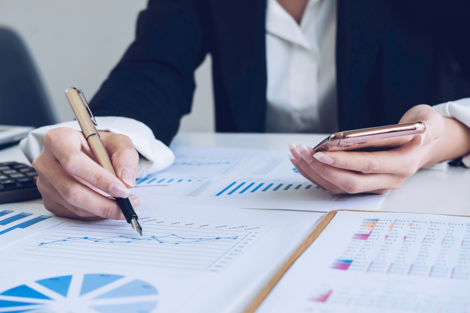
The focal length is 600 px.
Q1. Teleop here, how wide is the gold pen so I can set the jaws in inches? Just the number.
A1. 0.4

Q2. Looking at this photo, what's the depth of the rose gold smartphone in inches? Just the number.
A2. 19.2

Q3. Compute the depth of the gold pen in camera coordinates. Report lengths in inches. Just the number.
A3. 21.3

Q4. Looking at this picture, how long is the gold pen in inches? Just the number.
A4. 5.8

